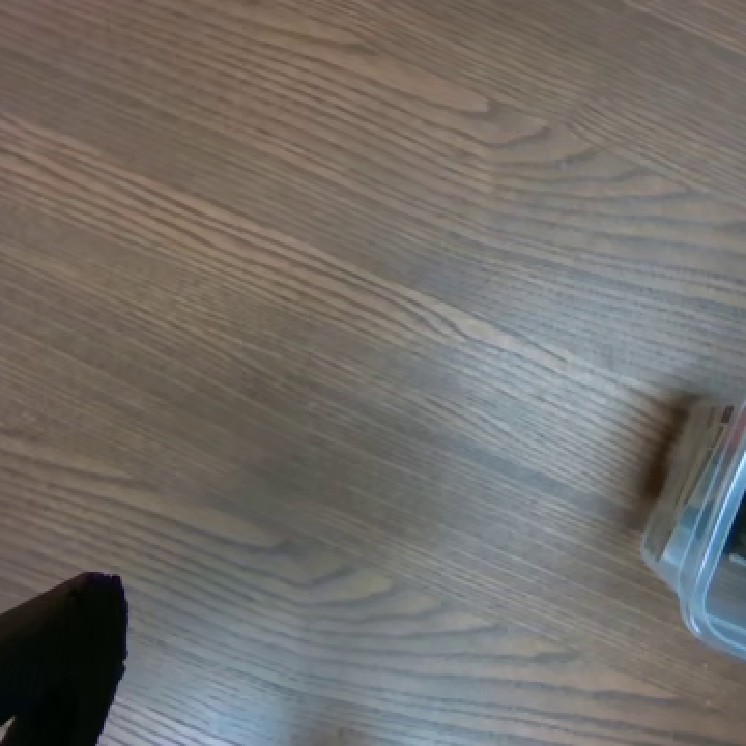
Find the left/right offset of the container @ (693, 577) relative to the tips of the gripper. Tell me briefly.
Answer:
Maybe 11.3 centimetres to the right.
